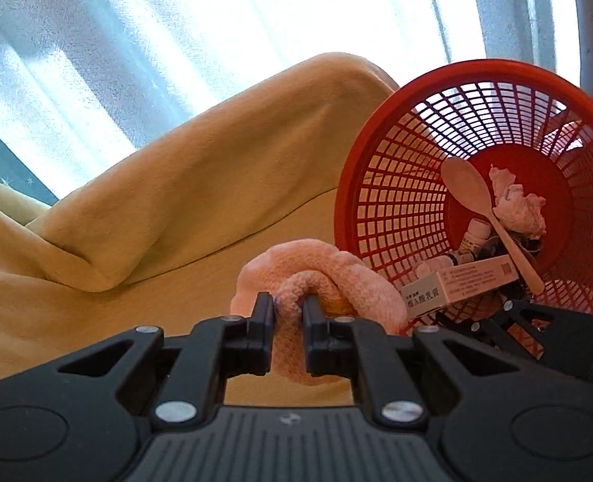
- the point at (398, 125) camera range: 10.3 inches
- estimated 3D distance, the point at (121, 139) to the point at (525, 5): 30.5 inches
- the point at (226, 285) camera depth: 19.3 inches
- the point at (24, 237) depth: 17.9 inches
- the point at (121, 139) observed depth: 20.9 inches
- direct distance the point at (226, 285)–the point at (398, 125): 12.2 inches
